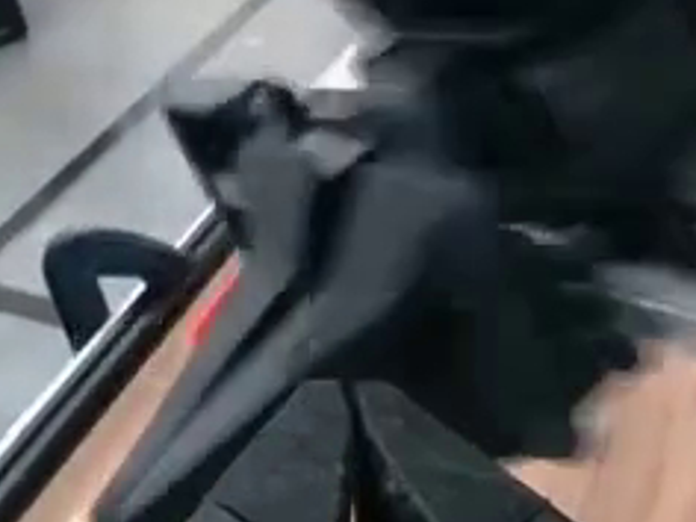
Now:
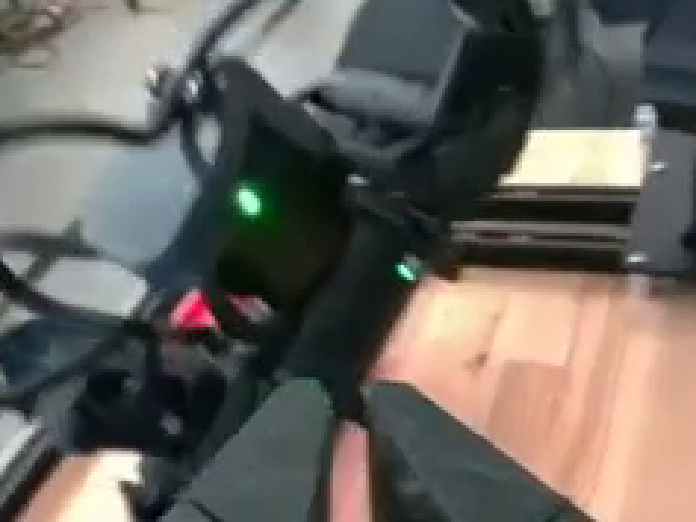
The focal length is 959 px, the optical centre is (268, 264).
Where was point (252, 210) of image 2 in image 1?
moved
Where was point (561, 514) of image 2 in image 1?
on the gripper
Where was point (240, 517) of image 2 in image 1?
on the gripper
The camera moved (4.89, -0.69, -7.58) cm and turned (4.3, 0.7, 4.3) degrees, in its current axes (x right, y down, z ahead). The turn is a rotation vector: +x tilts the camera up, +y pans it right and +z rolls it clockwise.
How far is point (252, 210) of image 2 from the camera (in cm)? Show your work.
Match in image 1: it moved, so can't triangulate
Depth by eye ≈ 29.9 cm
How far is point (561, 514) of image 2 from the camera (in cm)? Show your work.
Match in image 1: it moves with the camera, so can't triangulate
Depth by eye ≈ 7.3 cm
